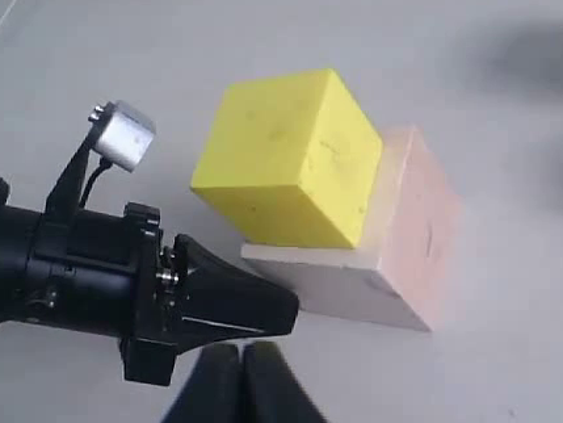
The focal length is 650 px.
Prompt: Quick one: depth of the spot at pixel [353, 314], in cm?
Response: 37.6 cm

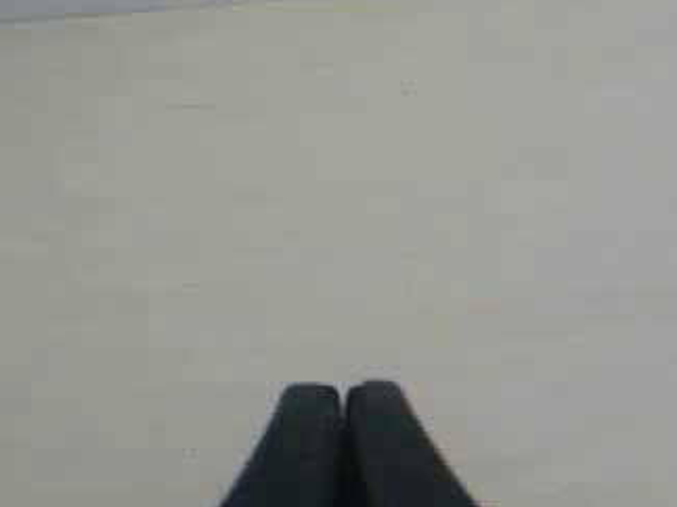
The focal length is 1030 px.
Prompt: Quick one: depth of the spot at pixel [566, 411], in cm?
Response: 38.2 cm

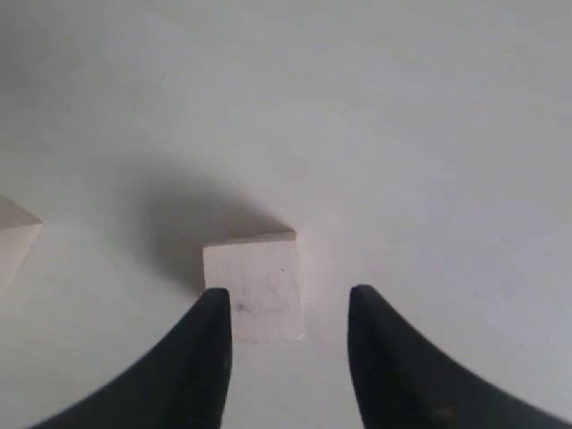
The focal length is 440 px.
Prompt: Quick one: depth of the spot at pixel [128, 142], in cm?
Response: 21.8 cm

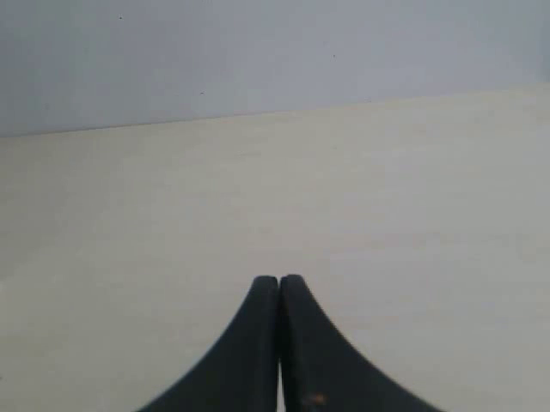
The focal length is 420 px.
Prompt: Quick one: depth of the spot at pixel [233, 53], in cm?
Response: 62.6 cm

